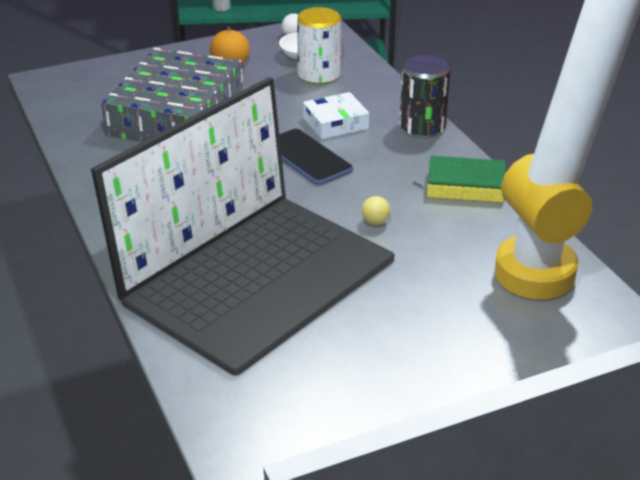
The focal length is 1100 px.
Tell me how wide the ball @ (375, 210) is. A grasp on the ball @ (375, 210) requires a jaw opening of about 0.04 meters.
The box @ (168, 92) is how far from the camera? In this image, the depth of the box @ (168, 92) is roughly 1.72 meters.
